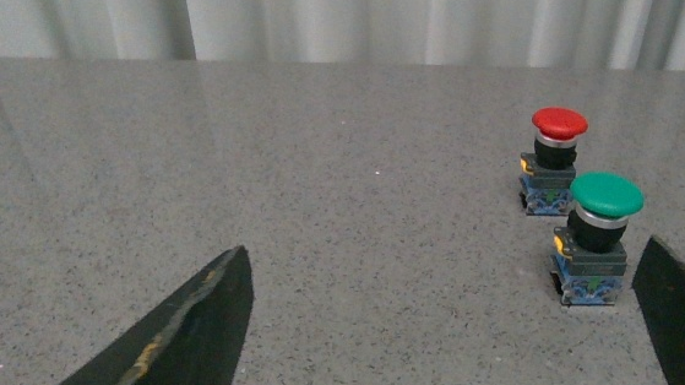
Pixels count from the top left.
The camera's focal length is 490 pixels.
Between saying the green button at pixel column 605, row 194 is on the photo's right and saying it is on the photo's left, which is accurate, the first or the second? -> the first
After the wrist spins the camera 360 degrees about its viewing axis, where does the red button at pixel column 556, row 123 appear, left or right? -> right
If someone viewed this photo upside down, would the green button at pixel column 605, row 194 look lower than the red button at pixel column 556, row 123 to them? -> no
